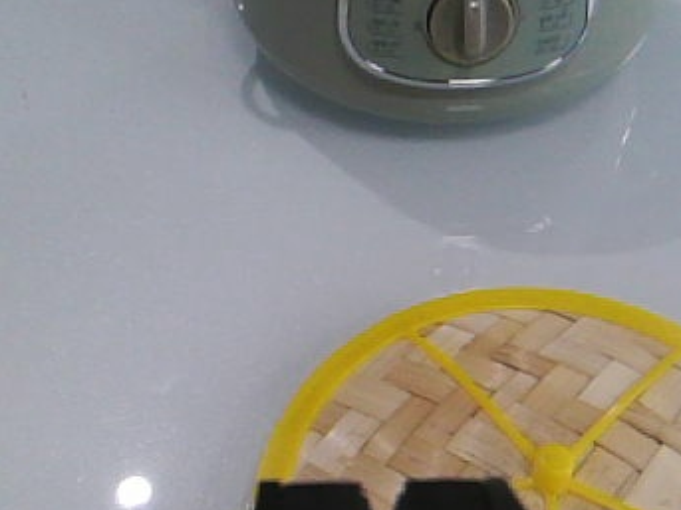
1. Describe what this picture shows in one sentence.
A round woven item with a yellow rim and spokes lies on a glossy pale surface near a greenish-grey appliance with a control knob, with dark gripper tips at the bottom edge.
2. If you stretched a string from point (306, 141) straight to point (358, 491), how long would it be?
0.432 metres
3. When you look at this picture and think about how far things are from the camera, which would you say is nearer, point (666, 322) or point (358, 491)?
Point (358, 491) is the nearer one.
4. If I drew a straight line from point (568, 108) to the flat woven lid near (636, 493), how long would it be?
They're about 0.269 metres apart.
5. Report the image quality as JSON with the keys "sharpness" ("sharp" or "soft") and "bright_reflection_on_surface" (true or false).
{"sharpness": "soft", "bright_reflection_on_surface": true}
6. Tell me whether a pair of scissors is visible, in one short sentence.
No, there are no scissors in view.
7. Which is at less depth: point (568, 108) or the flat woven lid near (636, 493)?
The flat woven lid near (636, 493), I think.
